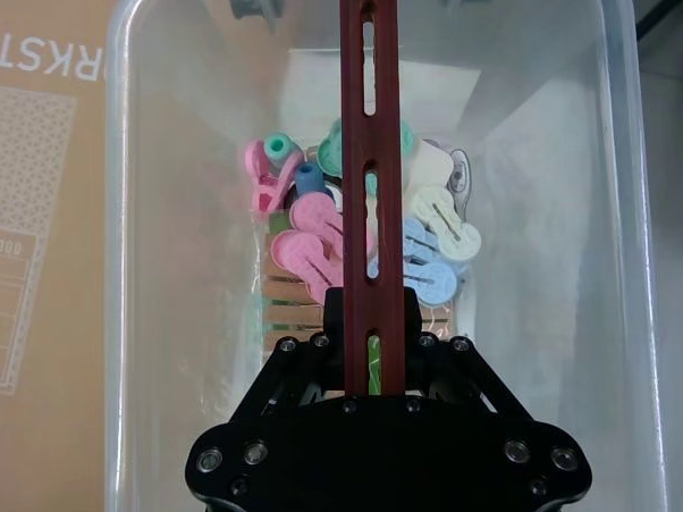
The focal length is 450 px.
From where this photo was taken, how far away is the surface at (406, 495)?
approx. 100 mm
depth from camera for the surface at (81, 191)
approx. 474 mm
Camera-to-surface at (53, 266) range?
approx. 470 mm
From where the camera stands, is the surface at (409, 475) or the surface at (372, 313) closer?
the surface at (409, 475)
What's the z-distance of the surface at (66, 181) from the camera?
approx. 475 mm
